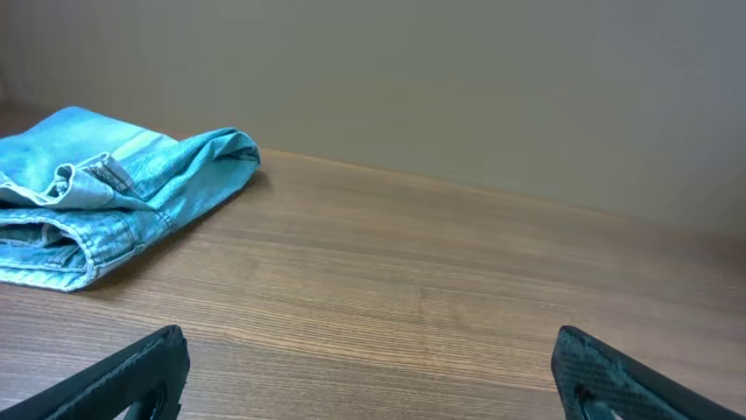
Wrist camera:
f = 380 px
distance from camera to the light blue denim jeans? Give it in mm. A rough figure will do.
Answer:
286
